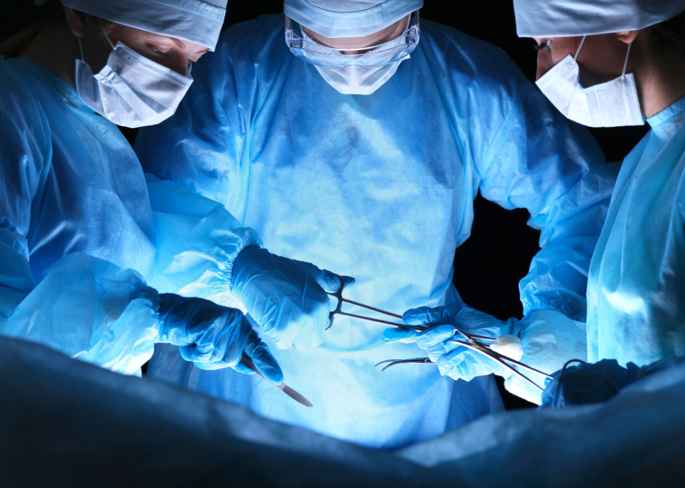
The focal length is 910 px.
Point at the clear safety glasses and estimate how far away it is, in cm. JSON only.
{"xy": [357, 54], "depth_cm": 101.1}
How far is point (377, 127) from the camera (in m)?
1.061
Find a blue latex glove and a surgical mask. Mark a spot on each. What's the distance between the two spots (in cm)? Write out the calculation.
Blue latex glove: at (444, 332), depth: about 98.8 cm
Surgical mask: at (355, 64), depth: about 101.4 cm
Offset across the image: about 31.1 cm
Depth offset = 101.4 - 98.8 = 2.6 cm
Distance = sqrt(offset across the image^2 + depth offset^2) = sqrt(31.1^2 + 2.6^2) = 31.2 cm
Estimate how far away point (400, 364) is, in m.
1.073
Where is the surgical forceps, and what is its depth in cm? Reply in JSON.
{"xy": [468, 344], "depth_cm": 97.7}
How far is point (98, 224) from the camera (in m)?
0.877
